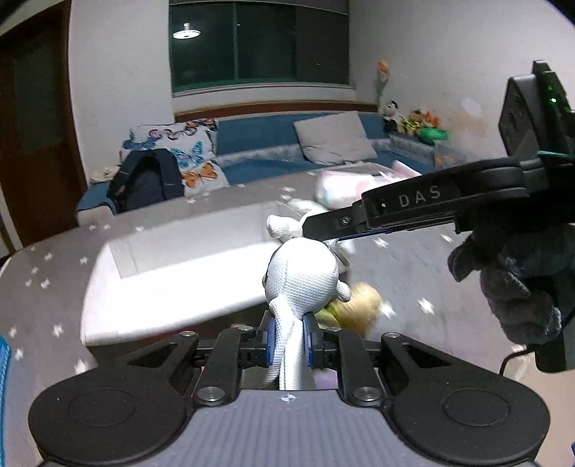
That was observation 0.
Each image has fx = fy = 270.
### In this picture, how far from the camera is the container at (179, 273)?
36.1 cm

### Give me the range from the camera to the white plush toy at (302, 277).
13.8 cm

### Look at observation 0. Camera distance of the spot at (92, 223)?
52.3 cm

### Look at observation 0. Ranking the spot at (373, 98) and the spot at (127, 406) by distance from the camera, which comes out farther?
The spot at (373, 98)

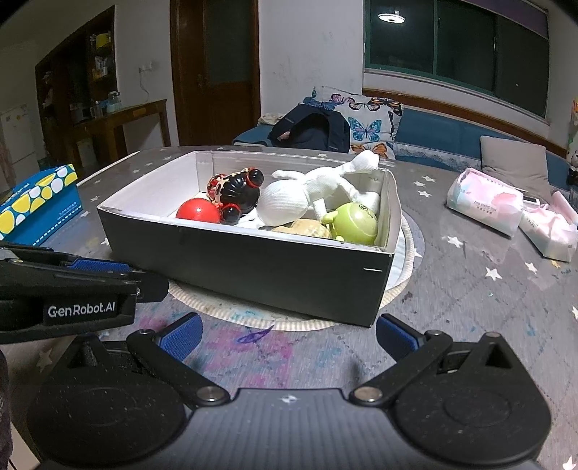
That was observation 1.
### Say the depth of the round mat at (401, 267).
25.4 cm

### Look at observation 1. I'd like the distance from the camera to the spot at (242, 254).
18.6 cm

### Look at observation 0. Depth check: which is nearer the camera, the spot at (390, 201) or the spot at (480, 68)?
The spot at (390, 201)

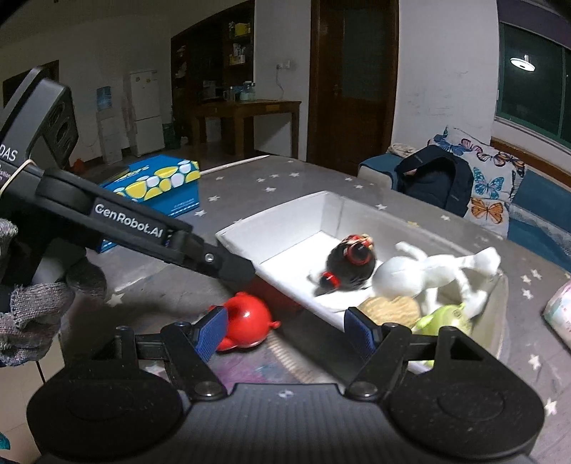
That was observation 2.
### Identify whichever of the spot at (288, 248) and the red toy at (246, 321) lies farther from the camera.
The spot at (288, 248)

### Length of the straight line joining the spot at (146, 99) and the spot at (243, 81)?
176.2 cm

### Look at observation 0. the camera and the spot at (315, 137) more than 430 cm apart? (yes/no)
No

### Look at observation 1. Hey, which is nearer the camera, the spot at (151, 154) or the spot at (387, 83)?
The spot at (151, 154)

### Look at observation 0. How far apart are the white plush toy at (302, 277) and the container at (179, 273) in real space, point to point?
27.8 cm

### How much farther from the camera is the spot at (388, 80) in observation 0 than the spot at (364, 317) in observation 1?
194.8 cm

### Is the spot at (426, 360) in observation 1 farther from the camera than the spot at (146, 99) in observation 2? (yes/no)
No

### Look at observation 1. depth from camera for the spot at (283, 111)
186.2 cm

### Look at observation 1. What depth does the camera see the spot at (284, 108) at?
184.9 cm

